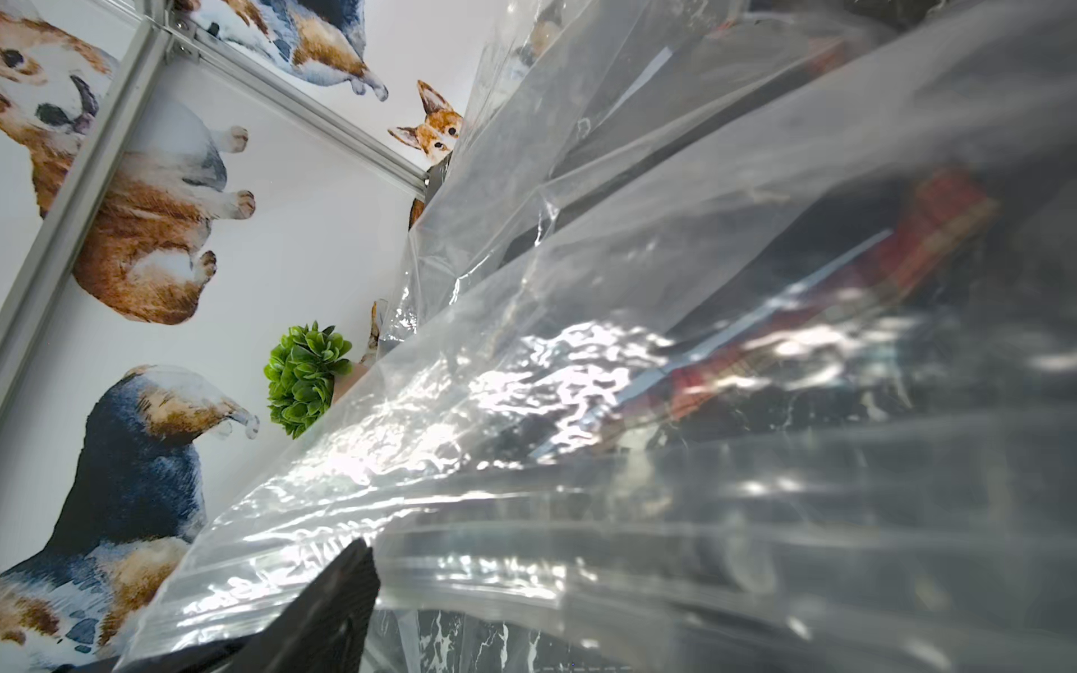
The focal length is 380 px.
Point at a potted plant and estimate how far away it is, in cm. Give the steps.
Location: (304, 368)
Edge pixels: (270, 412), (338, 333)
Apparent span = √((338 - 270)² + (412 - 333)²) = 104 px
True span ≈ 12.4 cm
Depth = focal length × true span / apparent span = 380 × 12.4 / 104 = 45.3 cm
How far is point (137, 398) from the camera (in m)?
0.493
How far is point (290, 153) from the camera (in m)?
0.647
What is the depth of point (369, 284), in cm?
72.1
